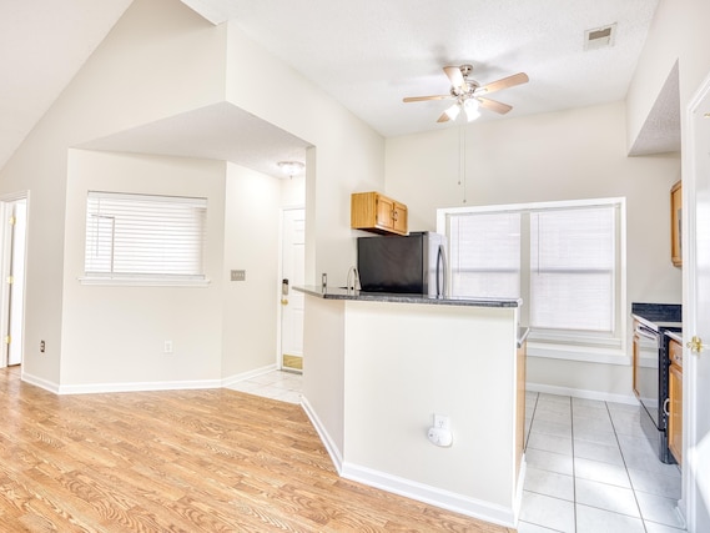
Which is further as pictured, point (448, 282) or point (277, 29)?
point (448, 282)

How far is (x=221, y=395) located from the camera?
12.3 feet

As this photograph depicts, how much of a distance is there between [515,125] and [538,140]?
30 centimetres

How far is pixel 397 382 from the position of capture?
2.14 m

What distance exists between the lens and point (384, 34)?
9.36ft

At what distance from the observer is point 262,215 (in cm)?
458

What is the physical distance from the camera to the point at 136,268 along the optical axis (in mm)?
3933

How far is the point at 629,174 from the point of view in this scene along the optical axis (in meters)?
3.82

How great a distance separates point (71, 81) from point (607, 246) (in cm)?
564

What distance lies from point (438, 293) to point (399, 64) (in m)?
2.27

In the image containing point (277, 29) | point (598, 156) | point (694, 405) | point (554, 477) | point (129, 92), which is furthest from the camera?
point (598, 156)

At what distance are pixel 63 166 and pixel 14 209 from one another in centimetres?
154

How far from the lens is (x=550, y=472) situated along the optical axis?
2.42m

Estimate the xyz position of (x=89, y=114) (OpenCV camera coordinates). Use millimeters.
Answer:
(-2511, -1436, 3620)

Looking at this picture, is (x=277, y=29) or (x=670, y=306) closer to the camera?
(x=277, y=29)

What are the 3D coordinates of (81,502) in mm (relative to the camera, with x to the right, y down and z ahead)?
(-1409, 1217, 1974)

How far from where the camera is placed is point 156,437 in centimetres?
277

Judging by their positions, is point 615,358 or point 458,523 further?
point 615,358

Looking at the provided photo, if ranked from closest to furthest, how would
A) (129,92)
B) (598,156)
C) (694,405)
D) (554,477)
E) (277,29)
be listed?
(694,405), (554,477), (277,29), (129,92), (598,156)

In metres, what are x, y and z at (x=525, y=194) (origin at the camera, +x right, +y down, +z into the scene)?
(1.84, -0.78, 4.22)

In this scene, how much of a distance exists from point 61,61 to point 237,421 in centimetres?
379

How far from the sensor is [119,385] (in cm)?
381

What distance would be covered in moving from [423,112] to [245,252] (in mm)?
2477
